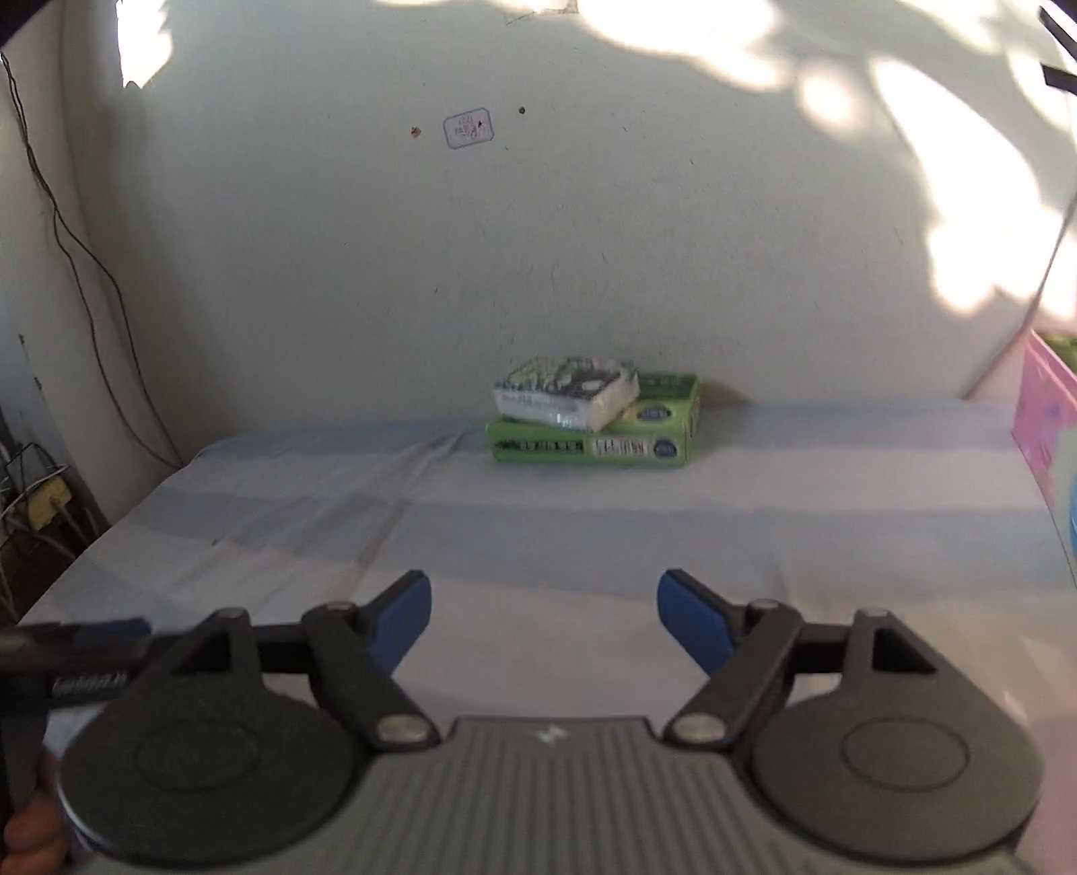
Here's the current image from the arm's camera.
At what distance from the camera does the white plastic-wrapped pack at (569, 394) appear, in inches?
I'd estimate 10.5 inches.
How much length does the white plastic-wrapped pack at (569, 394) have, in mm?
85 millimetres end to end.
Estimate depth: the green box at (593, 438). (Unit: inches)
I'd estimate 11.1 inches.
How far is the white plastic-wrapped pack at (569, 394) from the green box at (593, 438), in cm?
roughly 3.0 centimetres
